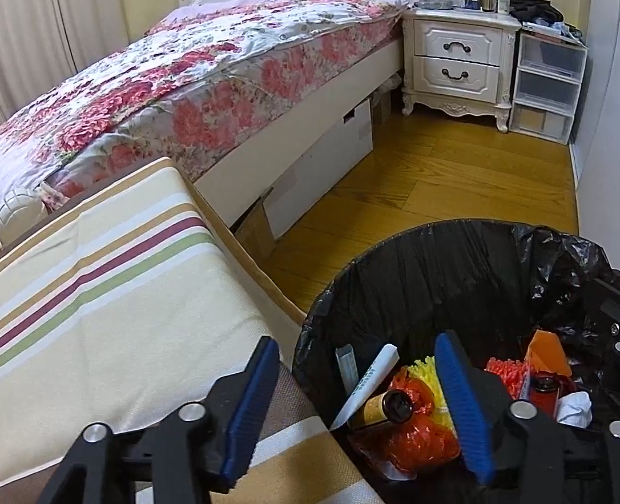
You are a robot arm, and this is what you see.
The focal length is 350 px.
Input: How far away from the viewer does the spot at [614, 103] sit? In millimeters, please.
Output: Around 675 mm.
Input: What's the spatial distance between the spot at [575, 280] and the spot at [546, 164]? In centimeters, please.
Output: 133 cm
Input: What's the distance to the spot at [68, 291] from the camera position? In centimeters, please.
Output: The spot at [68, 291] sits about 20 cm away.
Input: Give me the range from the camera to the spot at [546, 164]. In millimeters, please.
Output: About 1221 mm.
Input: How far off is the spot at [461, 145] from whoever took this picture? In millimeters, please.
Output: 1382 mm.
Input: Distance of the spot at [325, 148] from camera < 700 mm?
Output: no
